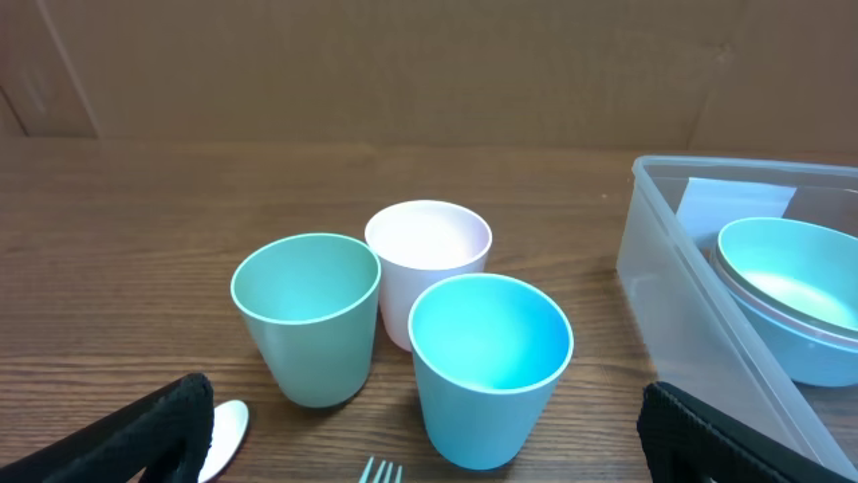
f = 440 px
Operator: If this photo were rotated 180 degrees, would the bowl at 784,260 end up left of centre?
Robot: yes
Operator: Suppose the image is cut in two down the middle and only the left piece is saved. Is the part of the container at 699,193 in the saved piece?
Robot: no
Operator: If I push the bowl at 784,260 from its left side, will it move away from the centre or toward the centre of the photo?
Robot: away from the centre
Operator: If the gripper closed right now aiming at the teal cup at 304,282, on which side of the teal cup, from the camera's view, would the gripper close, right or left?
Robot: right
